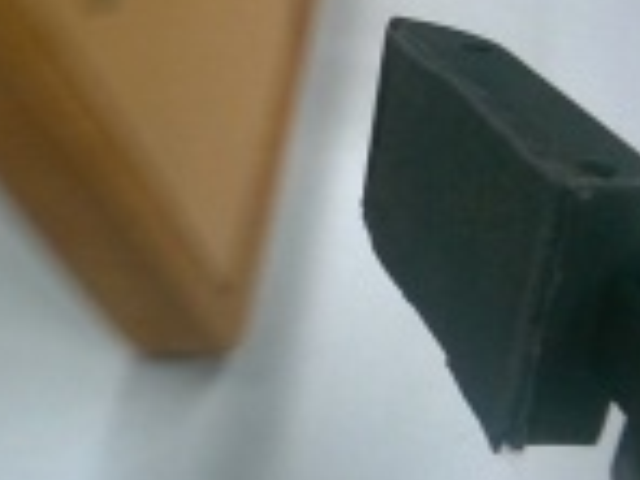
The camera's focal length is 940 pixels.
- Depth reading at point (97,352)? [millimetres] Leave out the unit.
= 164
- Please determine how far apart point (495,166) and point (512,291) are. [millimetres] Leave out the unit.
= 11
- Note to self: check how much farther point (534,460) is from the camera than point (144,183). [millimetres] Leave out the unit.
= 22
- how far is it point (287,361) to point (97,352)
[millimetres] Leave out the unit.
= 33
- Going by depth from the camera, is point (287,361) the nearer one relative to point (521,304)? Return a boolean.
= false
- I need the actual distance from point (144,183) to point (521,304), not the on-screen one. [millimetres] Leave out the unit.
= 70
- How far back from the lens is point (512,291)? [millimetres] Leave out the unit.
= 89
